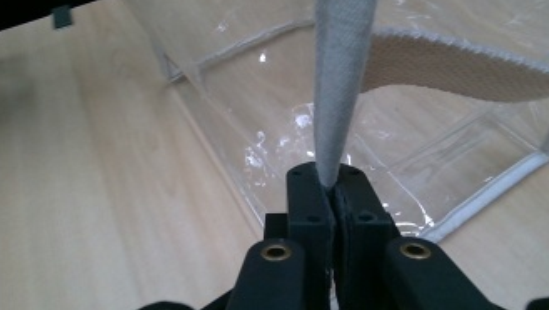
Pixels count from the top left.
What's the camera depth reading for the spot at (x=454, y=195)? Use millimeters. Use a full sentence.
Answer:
The camera is separated from the spot at (x=454, y=195) by 235 mm.
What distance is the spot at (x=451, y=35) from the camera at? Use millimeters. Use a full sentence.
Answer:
The distance between the lens and the spot at (x=451, y=35) is 341 mm.
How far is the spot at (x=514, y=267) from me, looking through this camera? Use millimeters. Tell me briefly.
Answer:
The scene depth at the spot at (x=514, y=267) is 203 mm.
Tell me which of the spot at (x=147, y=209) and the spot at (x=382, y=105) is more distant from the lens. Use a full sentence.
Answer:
Comparing the spot at (x=382, y=105) and the spot at (x=147, y=209), the more distant object is the spot at (x=382, y=105).
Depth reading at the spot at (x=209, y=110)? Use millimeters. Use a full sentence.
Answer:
By my estimate, the spot at (x=209, y=110) is 309 mm from the camera.
